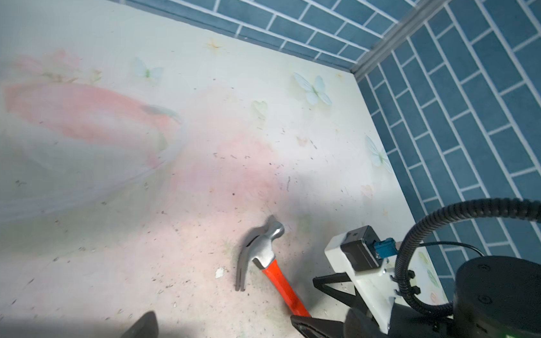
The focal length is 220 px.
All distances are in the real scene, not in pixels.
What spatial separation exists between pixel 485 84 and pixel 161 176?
66.4cm

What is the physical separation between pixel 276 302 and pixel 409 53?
0.66 m

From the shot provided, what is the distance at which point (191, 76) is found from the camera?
350 mm

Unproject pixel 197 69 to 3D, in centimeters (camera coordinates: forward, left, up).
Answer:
(36.3, 12.3, 15.2)

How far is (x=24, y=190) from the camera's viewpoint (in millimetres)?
184

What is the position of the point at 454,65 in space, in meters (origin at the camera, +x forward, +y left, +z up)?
(0.558, -0.414, 0.215)

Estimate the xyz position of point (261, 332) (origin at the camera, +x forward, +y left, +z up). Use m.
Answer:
(0.256, 0.011, -0.195)

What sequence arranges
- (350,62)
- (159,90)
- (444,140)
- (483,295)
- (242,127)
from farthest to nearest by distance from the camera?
(350,62) → (444,140) → (242,127) → (159,90) → (483,295)

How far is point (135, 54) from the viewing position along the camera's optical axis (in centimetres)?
30.9

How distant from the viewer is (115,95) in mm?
270

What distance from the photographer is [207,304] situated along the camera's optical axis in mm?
234

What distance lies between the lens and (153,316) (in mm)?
84

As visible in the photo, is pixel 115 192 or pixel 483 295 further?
pixel 115 192

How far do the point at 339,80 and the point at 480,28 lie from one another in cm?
27.5

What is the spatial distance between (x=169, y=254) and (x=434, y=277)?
610 mm

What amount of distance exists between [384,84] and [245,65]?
44.5 centimetres

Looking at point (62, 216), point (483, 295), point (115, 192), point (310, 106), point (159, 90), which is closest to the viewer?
point (483, 295)

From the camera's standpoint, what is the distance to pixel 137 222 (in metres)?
0.23

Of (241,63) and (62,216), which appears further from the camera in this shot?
(241,63)

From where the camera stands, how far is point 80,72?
0.841 ft

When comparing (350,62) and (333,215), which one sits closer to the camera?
(333,215)

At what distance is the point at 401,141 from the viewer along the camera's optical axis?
64.8 cm

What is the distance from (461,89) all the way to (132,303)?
730 mm
